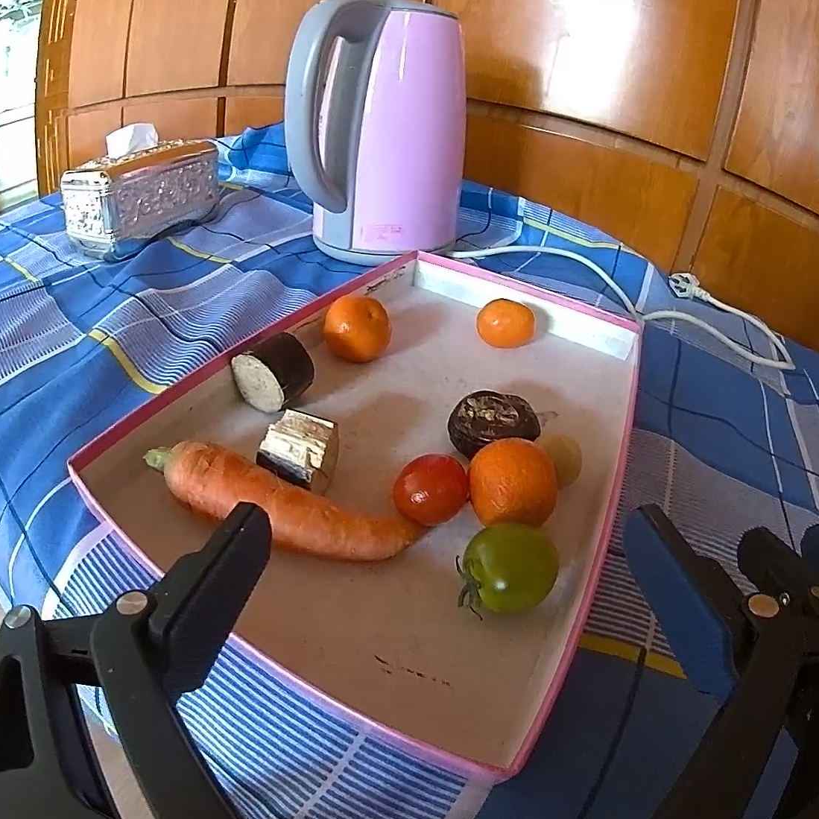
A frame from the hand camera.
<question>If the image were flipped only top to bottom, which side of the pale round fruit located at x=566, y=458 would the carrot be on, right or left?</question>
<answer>left</answer>
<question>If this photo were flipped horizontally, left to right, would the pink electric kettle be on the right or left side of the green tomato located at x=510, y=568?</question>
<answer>right</answer>
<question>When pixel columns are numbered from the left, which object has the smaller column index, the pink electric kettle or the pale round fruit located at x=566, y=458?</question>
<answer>the pink electric kettle</answer>
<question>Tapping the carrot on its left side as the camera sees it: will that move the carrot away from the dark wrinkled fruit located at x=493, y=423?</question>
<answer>no</answer>
